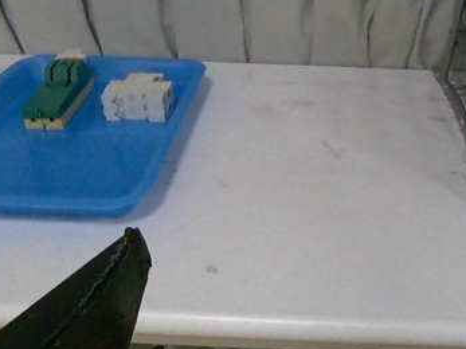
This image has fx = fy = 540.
> Would moving the gripper leftward in the image take it from the green-and-cream component at (58, 93) toward the white blocky component at (137, 98)?
No.
> If the robot grabbed the white blocky component at (137, 98) when it meant to grab the green-and-cream component at (58, 93), did it err to the right or left?
Right.
> Suppose another picture is butted against this photo's right edge. Is the blue tray at (2, 160) nearer that shared border than the opposite edge?
No.
> If the two vertical halves of the frame changed places, would the part of the blue tray at (2, 160) be found to the right of the centre line?
Yes.
